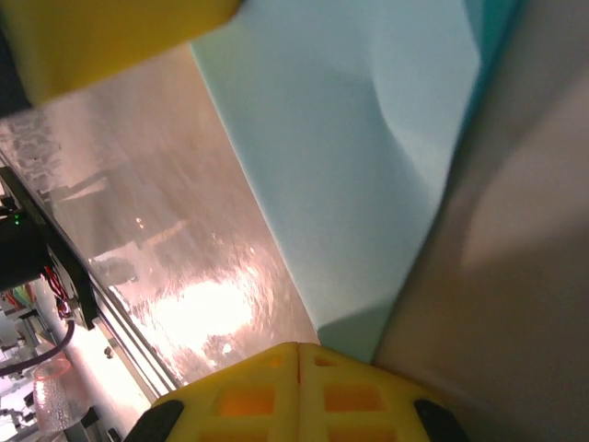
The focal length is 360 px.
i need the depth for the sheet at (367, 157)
The distance from the camera to the sheet at (367, 157) is 61 mm.

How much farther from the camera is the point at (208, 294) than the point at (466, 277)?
Along the optical axis, the point at (208, 294) is offset behind the point at (466, 277) by 71 mm.

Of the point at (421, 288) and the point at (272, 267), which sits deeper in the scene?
Checking the point at (421, 288) against the point at (272, 267), the farther from the camera turns out to be the point at (272, 267).

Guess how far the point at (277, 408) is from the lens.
Seen from the camera, the point at (277, 408) lies at a depth of 62 mm.

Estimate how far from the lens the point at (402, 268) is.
Seen from the camera, the point at (402, 268) lies at a depth of 64 mm.

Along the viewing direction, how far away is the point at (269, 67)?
The camera sees the point at (269, 67) at a depth of 69 mm.

